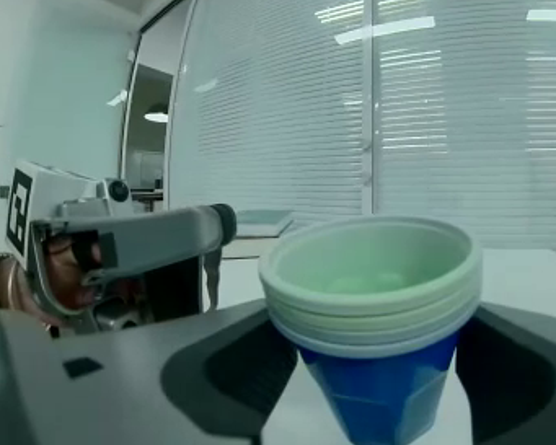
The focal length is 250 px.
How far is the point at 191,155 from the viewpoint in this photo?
121.1 centimetres

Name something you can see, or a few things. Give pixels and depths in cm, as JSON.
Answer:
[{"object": "cups", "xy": [370, 315], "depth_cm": 5.1}]

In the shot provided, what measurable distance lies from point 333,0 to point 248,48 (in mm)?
418

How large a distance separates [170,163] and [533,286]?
1.519m

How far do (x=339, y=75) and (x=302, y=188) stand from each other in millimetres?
395

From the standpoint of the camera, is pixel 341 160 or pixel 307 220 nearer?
pixel 341 160

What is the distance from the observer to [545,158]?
0.341m

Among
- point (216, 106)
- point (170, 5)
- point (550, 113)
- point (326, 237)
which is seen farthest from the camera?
point (170, 5)

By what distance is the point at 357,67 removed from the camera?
64.1 centimetres

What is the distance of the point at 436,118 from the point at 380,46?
0.302 metres

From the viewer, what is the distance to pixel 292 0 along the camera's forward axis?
778mm

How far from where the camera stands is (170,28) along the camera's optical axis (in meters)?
1.626

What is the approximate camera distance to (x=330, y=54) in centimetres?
69.9

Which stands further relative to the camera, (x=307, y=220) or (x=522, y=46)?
(x=307, y=220)

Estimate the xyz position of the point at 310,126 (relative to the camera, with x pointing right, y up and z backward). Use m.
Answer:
(0.095, 0.317, -0.776)

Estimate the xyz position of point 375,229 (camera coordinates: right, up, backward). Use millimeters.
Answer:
(36, -3, -89)

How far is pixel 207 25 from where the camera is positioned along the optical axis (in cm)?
112.7

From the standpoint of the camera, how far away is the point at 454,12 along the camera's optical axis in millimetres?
417
